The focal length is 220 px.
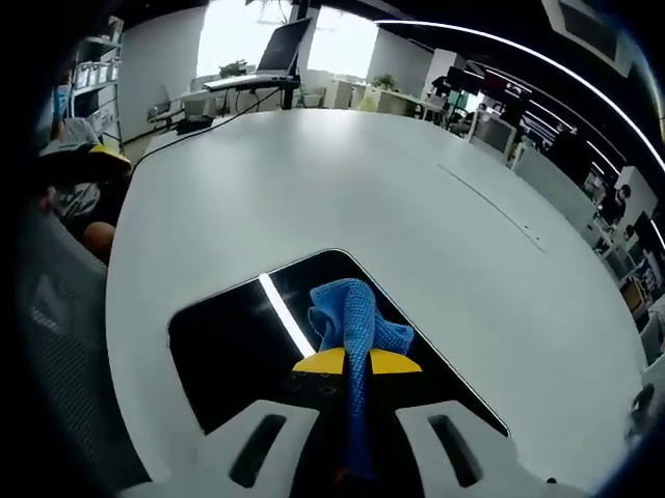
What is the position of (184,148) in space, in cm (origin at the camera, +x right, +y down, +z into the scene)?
(-31.1, -20.1, 30.4)

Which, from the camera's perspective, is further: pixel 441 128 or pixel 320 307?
pixel 441 128

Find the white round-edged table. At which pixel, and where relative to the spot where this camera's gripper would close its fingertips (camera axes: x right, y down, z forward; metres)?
(312, 176), offset (-0.055, -0.156, 0.150)

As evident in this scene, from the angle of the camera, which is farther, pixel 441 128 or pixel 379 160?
pixel 441 128

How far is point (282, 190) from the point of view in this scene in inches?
9.57

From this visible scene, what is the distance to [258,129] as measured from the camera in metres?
0.402

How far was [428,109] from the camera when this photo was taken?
10.383 feet

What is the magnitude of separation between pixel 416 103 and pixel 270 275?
4.457m

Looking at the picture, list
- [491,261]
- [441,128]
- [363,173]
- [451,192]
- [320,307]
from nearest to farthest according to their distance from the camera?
1. [320,307]
2. [491,261]
3. [363,173]
4. [451,192]
5. [441,128]

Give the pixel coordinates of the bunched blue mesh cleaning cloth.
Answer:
(353, 316)

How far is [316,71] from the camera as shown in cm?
331.2

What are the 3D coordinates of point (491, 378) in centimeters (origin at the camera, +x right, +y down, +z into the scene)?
(11.9, 10.2, 12.6)

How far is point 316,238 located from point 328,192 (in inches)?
3.29

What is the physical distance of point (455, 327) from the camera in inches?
6.19

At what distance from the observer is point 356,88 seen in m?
3.404

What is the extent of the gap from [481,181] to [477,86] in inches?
142.86

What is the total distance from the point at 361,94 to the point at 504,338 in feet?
14.616

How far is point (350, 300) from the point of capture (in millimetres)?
120

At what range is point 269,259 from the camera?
17.1 centimetres
